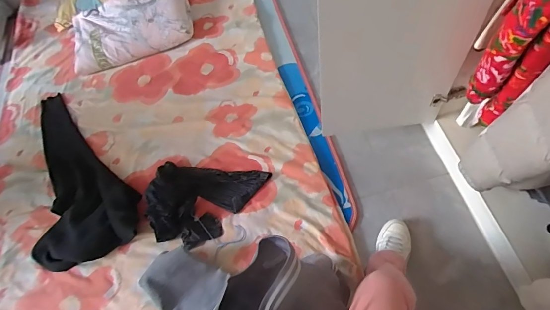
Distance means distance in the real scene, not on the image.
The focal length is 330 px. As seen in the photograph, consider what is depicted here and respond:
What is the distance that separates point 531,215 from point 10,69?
8.559 ft

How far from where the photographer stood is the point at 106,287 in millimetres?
1182

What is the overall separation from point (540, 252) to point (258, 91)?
44.27 inches

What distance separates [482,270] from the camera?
103.1 centimetres

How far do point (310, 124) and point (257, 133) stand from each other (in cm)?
22.3

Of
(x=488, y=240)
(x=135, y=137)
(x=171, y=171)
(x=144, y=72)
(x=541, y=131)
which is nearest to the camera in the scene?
(x=541, y=131)

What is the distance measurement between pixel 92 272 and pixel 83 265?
0.043m

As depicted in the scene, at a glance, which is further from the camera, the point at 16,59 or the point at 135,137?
the point at 16,59

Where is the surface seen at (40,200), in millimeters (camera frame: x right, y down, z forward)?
(-988, 194, 1399)

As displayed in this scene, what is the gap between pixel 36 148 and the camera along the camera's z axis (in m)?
1.566

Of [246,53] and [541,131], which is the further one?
[246,53]

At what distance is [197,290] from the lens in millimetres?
1051

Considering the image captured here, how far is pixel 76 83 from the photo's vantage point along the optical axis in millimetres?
1667

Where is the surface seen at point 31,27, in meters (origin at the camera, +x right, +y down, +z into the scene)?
(-1.491, -0.780, 2.030)

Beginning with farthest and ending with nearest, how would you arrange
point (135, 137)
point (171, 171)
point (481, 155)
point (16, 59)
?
1. point (16, 59)
2. point (135, 137)
3. point (171, 171)
4. point (481, 155)

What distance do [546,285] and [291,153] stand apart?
825 millimetres

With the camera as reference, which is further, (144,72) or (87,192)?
(144,72)

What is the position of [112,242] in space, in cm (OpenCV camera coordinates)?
(-58.8, 31.6, 120.3)

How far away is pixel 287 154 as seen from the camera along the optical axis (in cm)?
128.1

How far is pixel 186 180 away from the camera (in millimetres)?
1231

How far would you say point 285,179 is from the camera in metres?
1.231

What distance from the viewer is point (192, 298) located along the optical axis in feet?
3.409

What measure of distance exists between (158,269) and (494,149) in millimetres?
1021
